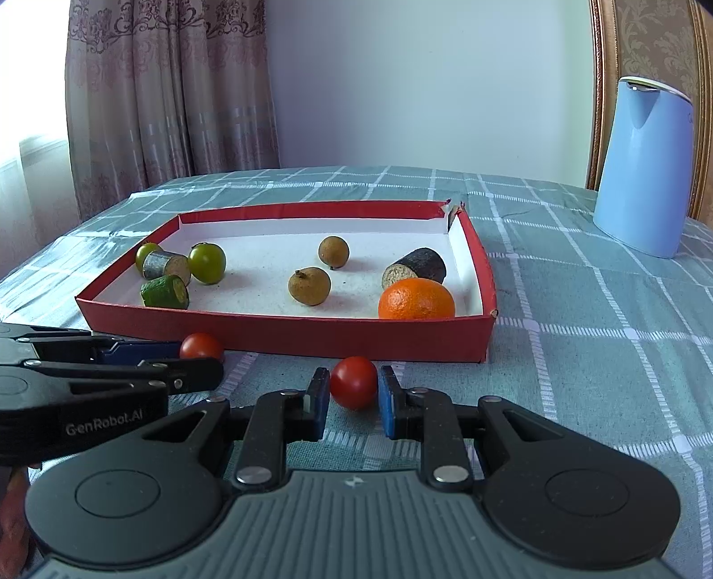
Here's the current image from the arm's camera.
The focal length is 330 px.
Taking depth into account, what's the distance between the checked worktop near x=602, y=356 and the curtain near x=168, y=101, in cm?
121.6 cm
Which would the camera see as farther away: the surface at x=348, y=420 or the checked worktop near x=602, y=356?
The checked worktop near x=602, y=356
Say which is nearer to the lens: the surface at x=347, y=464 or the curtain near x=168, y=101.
The surface at x=347, y=464
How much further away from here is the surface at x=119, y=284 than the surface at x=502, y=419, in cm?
18.8 cm
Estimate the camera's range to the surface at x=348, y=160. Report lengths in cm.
124.6 cm
